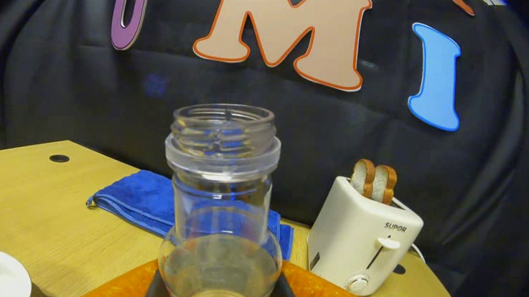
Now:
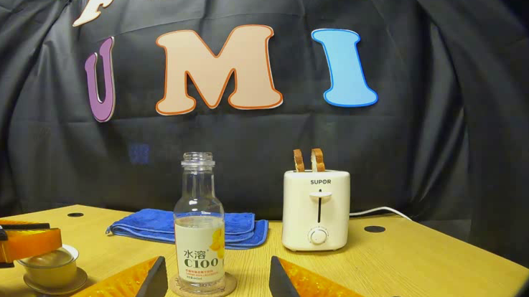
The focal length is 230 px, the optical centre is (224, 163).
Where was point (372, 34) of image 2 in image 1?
[472, 55]
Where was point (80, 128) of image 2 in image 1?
[91, 53]
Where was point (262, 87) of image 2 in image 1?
[342, 61]
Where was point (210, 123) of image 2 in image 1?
[260, 84]
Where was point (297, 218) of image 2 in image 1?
[347, 256]
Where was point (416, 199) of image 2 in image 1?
[439, 242]
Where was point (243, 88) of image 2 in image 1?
[317, 55]
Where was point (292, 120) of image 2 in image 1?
[364, 115]
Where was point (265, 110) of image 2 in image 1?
[336, 91]
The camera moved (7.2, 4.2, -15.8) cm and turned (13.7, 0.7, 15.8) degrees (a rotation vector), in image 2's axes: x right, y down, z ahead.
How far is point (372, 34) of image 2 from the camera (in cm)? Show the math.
Match in image 1: (472, 55)
Lens distortion: too large to triangulate
Estimated depth ~ 47.8 cm
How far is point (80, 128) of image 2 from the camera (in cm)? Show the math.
Match in image 1: (91, 53)
Lens distortion: too large to triangulate
Estimated depth ~ 79.5 cm
